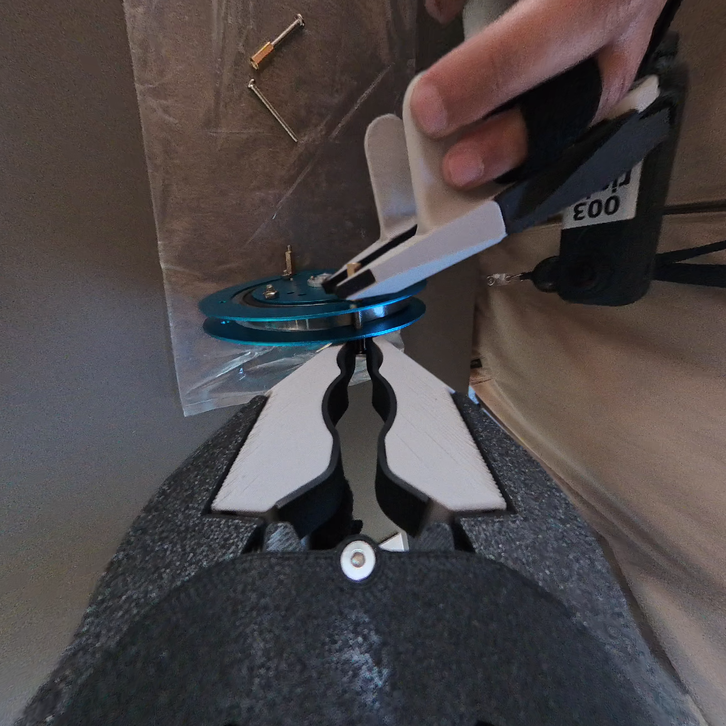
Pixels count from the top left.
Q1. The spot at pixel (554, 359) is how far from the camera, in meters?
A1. 0.296 m.

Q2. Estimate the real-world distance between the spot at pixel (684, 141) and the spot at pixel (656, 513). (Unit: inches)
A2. 10.3 in.

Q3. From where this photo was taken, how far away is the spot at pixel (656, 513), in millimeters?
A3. 229 mm.

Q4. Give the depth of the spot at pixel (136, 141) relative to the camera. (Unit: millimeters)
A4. 169 mm.

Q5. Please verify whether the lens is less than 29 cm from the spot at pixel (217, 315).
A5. Yes.

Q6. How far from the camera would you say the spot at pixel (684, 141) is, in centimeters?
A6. 20.1 cm.

